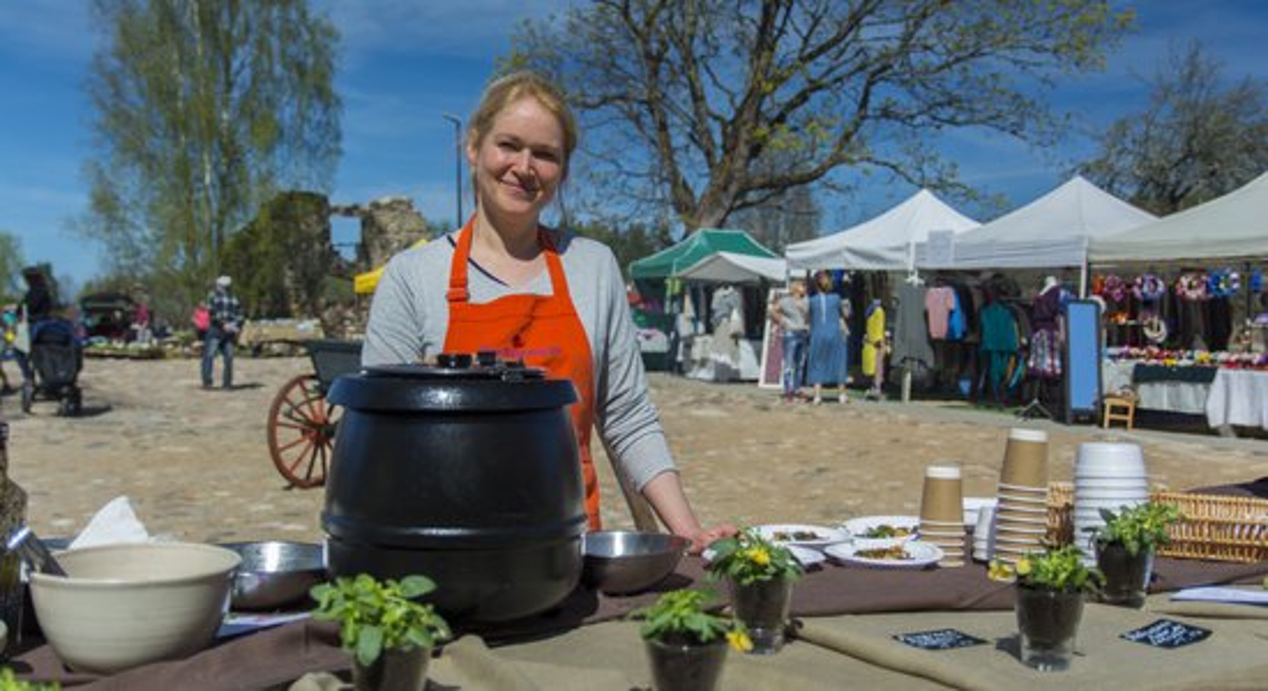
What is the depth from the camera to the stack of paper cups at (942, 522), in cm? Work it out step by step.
Edges: (940, 464), (944, 567)
Actual size across the line of sight: about 19.1 cm
Size in the image = sqrt((944 - 940)^2 + (567 - 464)^2) = 103 px
Focal length: about 1130 px
Distance from the camera = focal length * actual size / size in the image = 1130 * 19.1 / 103 = 209.5 cm
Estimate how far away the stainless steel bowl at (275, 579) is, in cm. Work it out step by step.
Edges: (236, 573), (325, 573)
Actual size across the line of sight: about 12.4 cm
Size in the image = 325 - 236 = 89 px
Distance from the camera = focal length * actual size / size in the image = 1130 * 12.4 / 89 = 157.4 cm
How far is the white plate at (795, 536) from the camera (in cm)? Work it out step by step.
Edges: (753, 527), (850, 538)
Actual size across the line of sight: about 19.1 cm
Size in the image = sqrt((850 - 753)^2 + (538 - 527)^2) = 98 px
Distance from the camera = focal length * actual size / size in the image = 1130 * 19.1 / 98 = 220.2 cm
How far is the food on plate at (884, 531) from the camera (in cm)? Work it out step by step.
Edges: (864, 531), (916, 531)
Actual size across the line of sight: about 10.7 cm
Size in the image = 916 - 864 = 52 px
Distance from the camera = focal length * actual size / size in the image = 1130 * 10.7 / 52 = 232.5 cm
